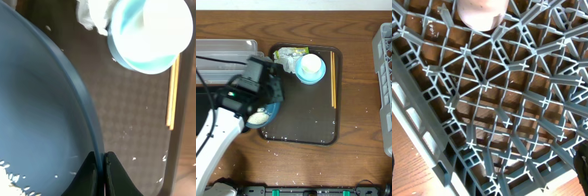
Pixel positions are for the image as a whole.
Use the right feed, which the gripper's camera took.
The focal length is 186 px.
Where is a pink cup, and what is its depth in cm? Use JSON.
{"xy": [482, 7], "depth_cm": 20.8}
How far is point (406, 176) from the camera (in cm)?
33.2
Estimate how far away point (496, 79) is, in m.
0.31
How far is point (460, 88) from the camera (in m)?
0.31
